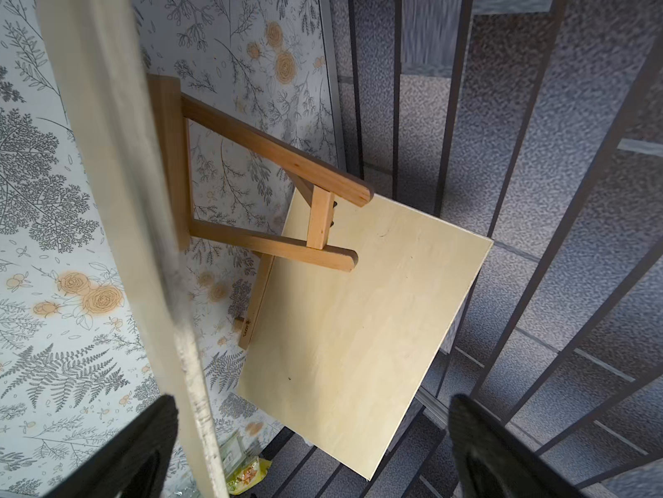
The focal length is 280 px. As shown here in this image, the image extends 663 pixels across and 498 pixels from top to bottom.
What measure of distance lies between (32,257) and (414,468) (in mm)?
1038

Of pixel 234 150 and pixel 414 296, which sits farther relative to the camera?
pixel 414 296

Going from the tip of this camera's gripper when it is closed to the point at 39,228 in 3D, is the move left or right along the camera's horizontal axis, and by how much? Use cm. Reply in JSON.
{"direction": "left", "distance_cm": 30.5}

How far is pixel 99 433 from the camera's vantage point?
43.1cm

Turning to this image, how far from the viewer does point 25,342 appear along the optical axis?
306 millimetres

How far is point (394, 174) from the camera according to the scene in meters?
0.557

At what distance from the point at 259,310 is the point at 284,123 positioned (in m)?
0.308

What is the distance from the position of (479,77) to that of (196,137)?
0.373m

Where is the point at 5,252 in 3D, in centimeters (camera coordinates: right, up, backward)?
(-33.7, -0.3, -26.2)

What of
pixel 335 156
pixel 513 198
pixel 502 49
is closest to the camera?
pixel 502 49

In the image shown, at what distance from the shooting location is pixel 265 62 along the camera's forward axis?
38.8 cm

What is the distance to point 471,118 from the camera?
1.325ft

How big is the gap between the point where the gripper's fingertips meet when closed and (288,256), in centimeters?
21.4

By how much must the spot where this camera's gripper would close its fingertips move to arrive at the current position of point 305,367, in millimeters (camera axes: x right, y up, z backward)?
(-42, -152, -411)

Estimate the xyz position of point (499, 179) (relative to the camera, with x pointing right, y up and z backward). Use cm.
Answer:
(24.2, 9.5, -42.6)

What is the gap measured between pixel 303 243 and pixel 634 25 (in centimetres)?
34.8

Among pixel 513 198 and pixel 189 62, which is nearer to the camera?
pixel 189 62

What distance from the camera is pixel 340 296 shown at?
0.465 m

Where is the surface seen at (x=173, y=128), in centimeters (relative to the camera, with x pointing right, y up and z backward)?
(-17.0, 12.1, -28.7)

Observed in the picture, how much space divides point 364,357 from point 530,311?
309 millimetres

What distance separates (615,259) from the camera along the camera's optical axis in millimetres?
386

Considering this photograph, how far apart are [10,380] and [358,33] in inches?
25.57

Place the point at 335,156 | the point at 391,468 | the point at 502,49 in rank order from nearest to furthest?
the point at 502,49 → the point at 335,156 → the point at 391,468

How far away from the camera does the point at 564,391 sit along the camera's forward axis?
57.6 centimetres

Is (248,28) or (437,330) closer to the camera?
(248,28)

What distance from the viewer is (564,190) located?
1.243ft

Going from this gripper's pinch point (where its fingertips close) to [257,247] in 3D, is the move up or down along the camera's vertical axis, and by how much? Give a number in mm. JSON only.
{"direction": "up", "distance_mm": 51}
